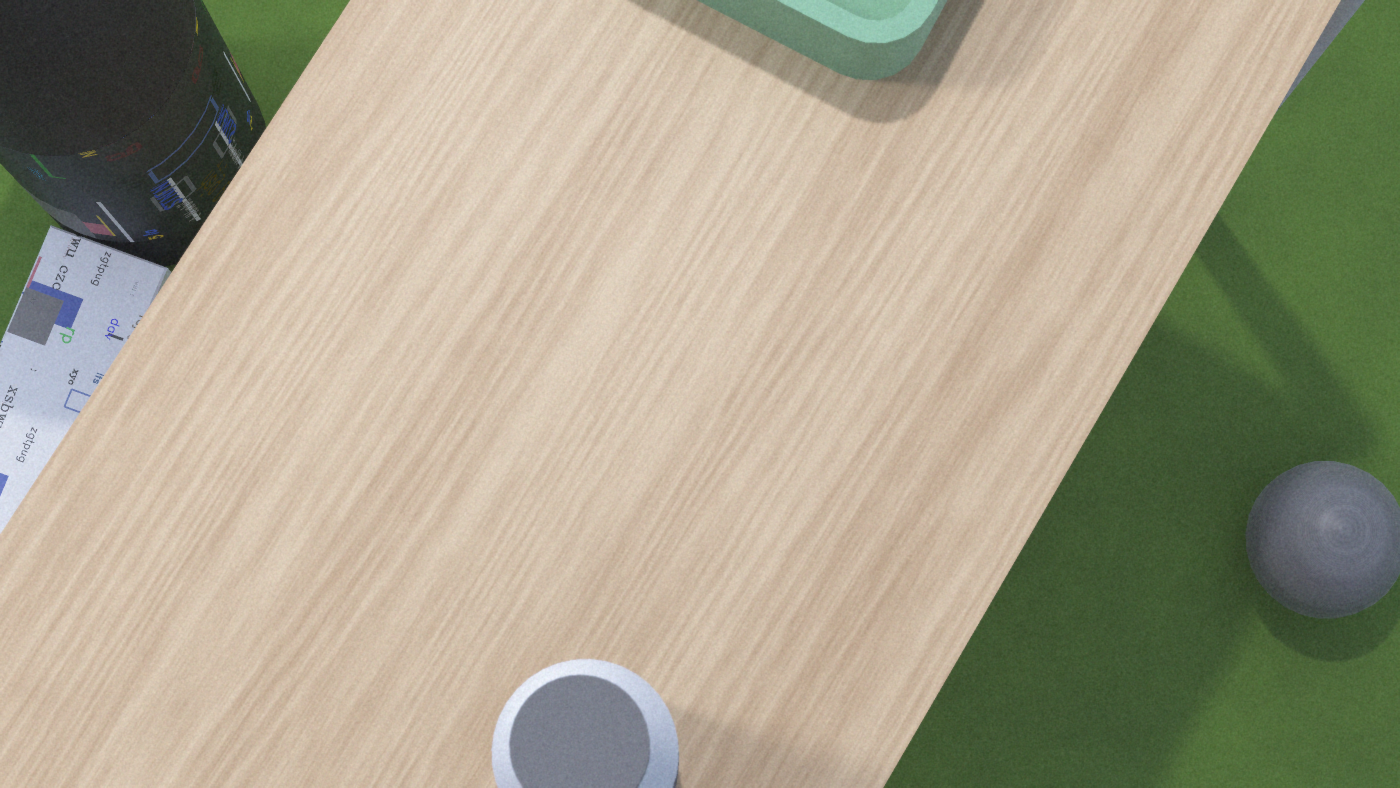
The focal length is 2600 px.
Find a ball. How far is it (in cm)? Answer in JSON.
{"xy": [1325, 539], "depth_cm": 90.9}
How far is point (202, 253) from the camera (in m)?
0.697
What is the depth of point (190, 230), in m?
0.947
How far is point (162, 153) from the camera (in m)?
0.862
